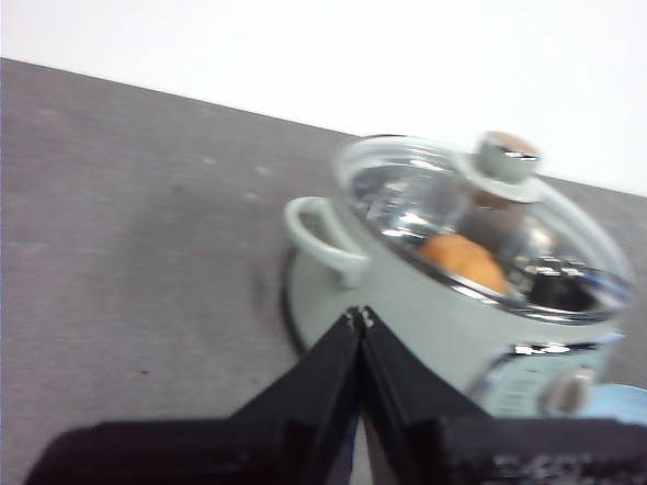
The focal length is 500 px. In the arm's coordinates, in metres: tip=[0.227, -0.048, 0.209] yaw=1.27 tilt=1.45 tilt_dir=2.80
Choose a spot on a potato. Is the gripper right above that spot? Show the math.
Potato: at (464, 262)
Spot straight below the gripper: below the image
Gap right in the image ≈ 0.107 m
Gap up in the image ≈ 0.207 m
Image right, in the arm's axes = (cos(yaw), sin(yaw)) = (cos(1.27), sin(1.27)) = (0.296, 0.955)
Image up, in the arm's axes = (-sin(yaw), cos(yaw)) = (-0.955, 0.296)
Move = gap right × image right + gap up × image up = 0.107 × (0.296, 0.955) + 0.207 × (-0.955, 0.296) = (-0.166, 0.163) m
Target = tip + move = (0.227, -0.048) + (-0.166, 0.163) = (0.061, 0.115) m
Distance to move = √((-0.166)² + 0.163²) = 0.233 m
Lined up (within 0.02 m)? 0.233 ≥ 0.02, so no
